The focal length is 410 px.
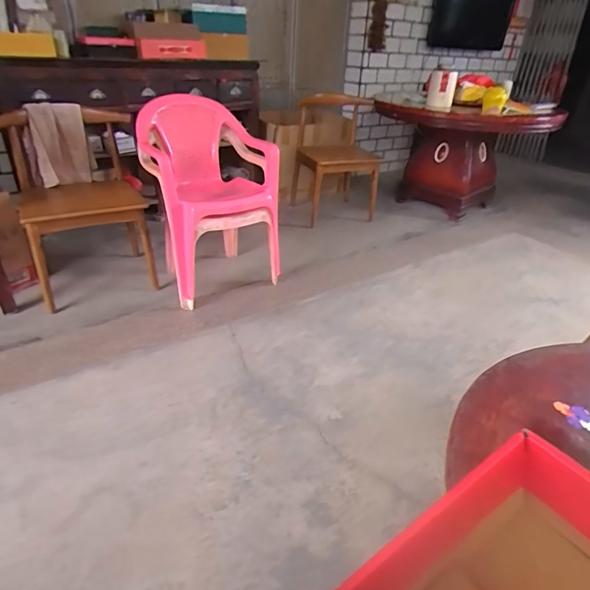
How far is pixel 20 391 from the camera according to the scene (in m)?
1.243

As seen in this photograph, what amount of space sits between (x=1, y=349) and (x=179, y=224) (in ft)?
2.411

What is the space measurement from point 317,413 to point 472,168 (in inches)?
75.90

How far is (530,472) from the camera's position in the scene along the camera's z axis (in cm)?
38.5

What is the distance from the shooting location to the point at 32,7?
6.152ft

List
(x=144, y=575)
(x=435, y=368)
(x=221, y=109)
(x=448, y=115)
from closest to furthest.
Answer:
1. (x=144, y=575)
2. (x=435, y=368)
3. (x=221, y=109)
4. (x=448, y=115)

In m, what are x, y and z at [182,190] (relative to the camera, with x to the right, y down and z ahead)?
(-0.470, -0.436, 1.727)

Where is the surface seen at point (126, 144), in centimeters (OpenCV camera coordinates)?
(-84.9, -75.8, 208.4)

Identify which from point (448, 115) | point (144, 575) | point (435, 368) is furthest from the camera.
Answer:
point (448, 115)

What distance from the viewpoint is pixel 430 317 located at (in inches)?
68.73

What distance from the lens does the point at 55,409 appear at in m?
1.217

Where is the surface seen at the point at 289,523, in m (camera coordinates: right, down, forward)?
(-0.014, 0.559, 1.012)

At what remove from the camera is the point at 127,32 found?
1969 millimetres

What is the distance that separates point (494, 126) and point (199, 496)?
214.2 cm

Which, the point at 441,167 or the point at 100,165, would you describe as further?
the point at 441,167

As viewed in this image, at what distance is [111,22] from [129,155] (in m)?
0.592

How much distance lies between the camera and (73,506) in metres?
1.011

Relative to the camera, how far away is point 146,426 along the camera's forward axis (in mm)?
1223

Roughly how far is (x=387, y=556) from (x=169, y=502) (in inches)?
33.63

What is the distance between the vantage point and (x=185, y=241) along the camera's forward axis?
159.7cm

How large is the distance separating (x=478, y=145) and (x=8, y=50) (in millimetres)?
2385

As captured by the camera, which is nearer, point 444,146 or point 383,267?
point 383,267

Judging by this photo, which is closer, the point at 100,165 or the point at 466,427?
the point at 466,427
